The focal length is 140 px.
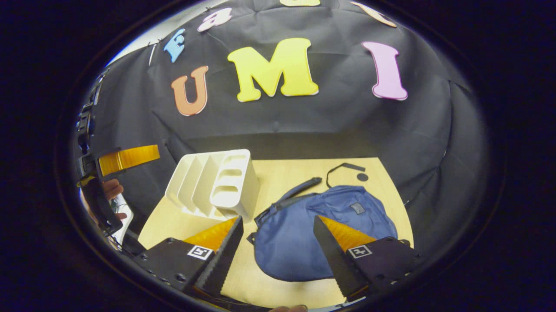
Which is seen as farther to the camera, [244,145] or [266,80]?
[244,145]

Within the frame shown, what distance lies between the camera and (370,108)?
0.450m

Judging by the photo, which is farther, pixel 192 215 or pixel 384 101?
pixel 192 215

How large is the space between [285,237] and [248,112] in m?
0.604

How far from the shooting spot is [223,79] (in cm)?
50.6

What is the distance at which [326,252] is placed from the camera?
9.6cm

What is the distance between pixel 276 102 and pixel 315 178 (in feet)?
1.344

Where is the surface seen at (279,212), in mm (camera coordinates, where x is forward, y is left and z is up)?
(453, -15, -159)

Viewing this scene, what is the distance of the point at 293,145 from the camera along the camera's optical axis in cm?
69.8

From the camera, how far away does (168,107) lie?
0.631 meters

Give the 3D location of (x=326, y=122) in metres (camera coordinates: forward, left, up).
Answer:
(0.562, -0.221, 0.230)

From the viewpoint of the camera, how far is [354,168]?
24.61 inches

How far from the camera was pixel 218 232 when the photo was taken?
10.4 centimetres

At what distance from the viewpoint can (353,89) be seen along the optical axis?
0.417m

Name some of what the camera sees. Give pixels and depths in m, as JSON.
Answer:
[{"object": "schoolbag", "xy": [293, 240], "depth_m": 0.365}, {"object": "worktop", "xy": [286, 177], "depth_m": 0.668}, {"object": "bookshelf", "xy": [217, 184], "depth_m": 0.447}]

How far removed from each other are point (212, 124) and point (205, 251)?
771 mm

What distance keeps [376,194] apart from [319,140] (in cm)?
38.2
